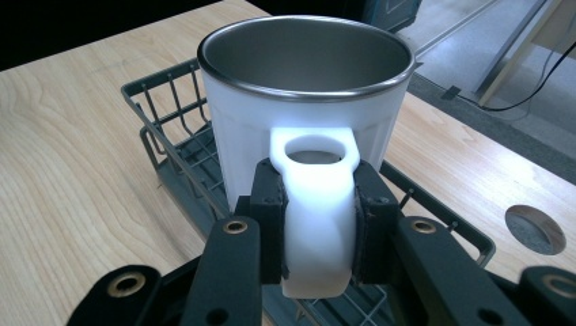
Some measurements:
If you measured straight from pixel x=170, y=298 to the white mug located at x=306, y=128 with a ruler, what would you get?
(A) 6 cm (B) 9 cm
A
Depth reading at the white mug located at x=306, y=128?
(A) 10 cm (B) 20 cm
A
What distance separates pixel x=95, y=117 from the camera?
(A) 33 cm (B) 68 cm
A
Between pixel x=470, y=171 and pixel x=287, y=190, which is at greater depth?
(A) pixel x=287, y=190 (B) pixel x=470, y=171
B
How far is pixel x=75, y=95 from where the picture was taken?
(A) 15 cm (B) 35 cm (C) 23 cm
B
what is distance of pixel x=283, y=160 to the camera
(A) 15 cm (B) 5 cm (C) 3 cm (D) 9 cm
D
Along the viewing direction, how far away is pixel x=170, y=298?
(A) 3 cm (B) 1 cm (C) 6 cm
C
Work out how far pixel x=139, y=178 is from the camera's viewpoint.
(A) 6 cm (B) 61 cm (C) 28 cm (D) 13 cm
C
